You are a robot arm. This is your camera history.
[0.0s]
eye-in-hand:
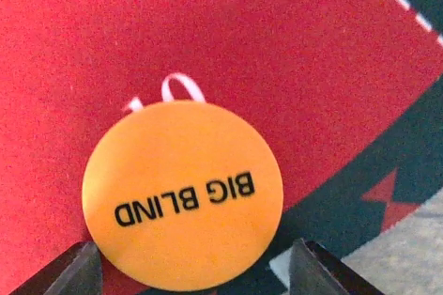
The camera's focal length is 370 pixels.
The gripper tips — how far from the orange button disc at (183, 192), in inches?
Estimated at 0.9 inches.
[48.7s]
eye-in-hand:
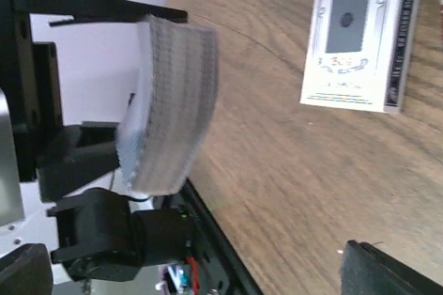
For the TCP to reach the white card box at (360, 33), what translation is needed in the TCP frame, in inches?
I'd say 4.0 inches right, 1.3 inches up and 6.1 inches forward.
